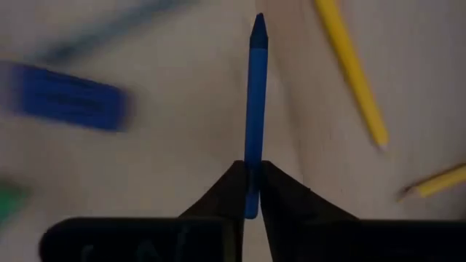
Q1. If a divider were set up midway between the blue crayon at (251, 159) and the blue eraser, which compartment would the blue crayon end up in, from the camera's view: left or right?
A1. right

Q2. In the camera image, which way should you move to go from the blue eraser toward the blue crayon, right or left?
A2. right

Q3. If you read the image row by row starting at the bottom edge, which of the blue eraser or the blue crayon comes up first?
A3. the blue crayon

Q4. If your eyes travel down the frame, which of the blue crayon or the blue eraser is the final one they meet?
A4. the blue crayon

